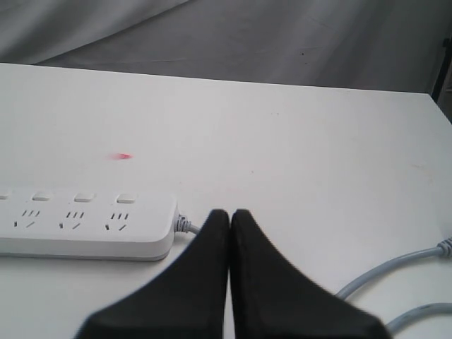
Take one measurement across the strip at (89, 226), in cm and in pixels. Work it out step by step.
Actual size: about 6.4 cm
Edges: (89, 259), (91, 192)
Size in the image = sqrt((91 - 89)^2 + (259 - 192)^2) = 67 px
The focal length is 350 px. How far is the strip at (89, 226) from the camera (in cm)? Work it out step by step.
Depth = focal length * actual size / size in the image = 350 * 6.4 / 67 = 33.4 cm
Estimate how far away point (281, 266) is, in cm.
8.0
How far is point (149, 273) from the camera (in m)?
0.313
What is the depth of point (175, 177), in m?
0.428
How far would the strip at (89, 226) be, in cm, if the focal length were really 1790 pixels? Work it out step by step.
Depth = focal length * actual size / size in the image = 1790 * 6.4 / 67 = 171.0 cm
